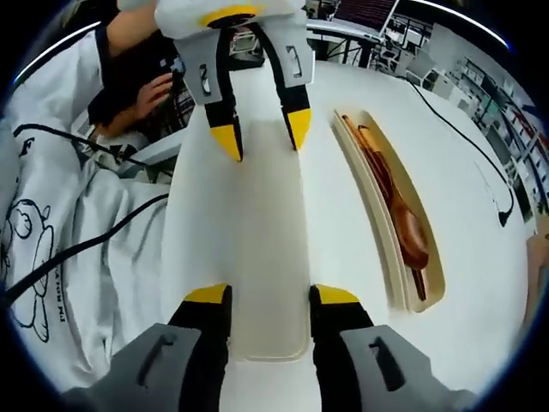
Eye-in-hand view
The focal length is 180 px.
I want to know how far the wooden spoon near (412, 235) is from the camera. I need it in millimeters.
114 mm.
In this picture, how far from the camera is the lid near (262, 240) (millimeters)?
132 mm.
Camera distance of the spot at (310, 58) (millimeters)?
96 mm.
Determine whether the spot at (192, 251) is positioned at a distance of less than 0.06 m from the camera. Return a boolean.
False
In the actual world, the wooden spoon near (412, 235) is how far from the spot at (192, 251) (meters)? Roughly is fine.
0.18 m.
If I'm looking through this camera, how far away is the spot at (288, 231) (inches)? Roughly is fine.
5 in.
